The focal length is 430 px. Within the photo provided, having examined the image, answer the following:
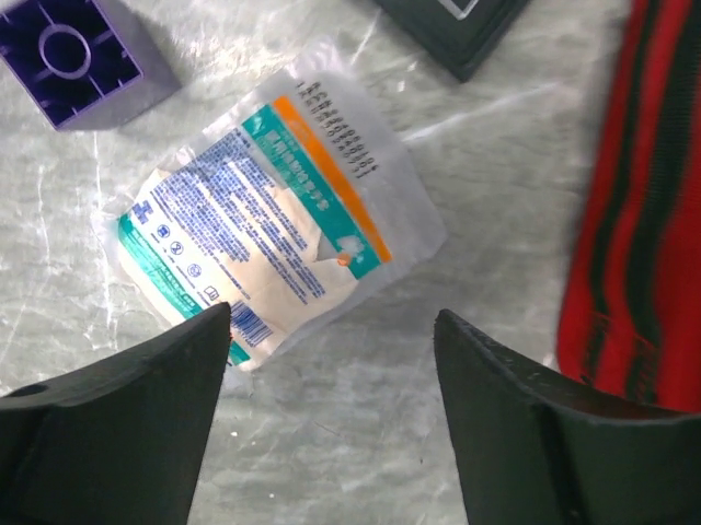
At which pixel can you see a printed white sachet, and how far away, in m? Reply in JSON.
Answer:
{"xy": [264, 219], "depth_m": 0.178}

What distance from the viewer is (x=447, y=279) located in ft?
0.657

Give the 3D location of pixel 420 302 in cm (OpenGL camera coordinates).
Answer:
(3.3, -1.7, -20.2)

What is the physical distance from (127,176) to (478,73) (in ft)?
0.486

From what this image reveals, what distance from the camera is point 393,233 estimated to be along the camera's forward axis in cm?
19.0

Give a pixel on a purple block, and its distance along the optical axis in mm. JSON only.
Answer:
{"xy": [82, 49], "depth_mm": 126}

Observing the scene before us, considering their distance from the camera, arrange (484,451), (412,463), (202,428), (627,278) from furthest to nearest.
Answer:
(412,463)
(627,278)
(202,428)
(484,451)

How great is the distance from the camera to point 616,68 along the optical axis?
0.179 m

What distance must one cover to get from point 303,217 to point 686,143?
13.7 cm

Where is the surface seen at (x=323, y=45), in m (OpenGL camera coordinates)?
(-0.010, 0.085, -0.164)

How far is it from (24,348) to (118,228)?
0.247ft

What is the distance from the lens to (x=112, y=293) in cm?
18.5

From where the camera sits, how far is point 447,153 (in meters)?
0.182

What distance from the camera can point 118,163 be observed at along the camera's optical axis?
0.170 m

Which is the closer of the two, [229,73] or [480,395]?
[480,395]

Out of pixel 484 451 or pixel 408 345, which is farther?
pixel 408 345

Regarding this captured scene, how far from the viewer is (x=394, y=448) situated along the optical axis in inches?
8.93

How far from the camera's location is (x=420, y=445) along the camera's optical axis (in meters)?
0.228

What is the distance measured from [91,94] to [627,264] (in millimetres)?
193
